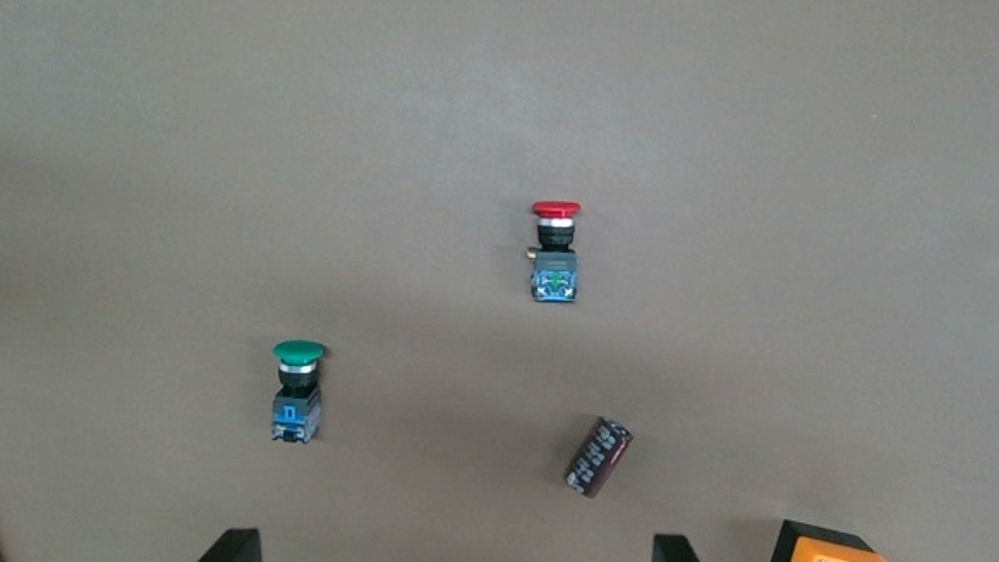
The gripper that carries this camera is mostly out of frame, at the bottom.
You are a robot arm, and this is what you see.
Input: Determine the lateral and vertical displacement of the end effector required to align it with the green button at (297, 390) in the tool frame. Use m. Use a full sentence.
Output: The sideways and vertical offset from the gripper's axis to the green button at (297, 390) is 0.155 metres left and 0.050 metres down.
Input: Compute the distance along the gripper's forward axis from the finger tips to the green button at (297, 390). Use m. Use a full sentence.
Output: The green button at (297, 390) lies ahead of the gripper tips, along the gripper axis, by 0.371 metres.
